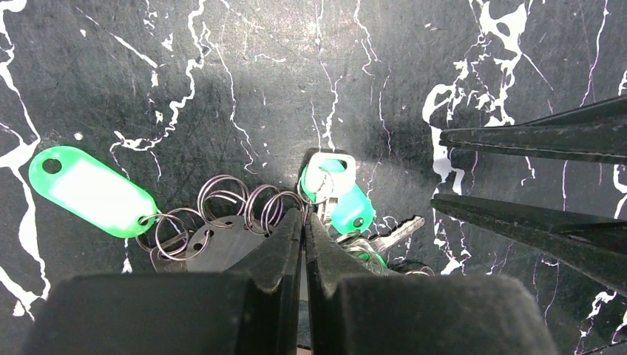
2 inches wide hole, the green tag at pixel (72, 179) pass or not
yes
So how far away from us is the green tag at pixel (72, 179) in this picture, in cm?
12.5 centimeters
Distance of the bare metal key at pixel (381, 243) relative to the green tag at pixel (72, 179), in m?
0.145 meters
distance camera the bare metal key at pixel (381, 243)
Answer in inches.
6.8 inches
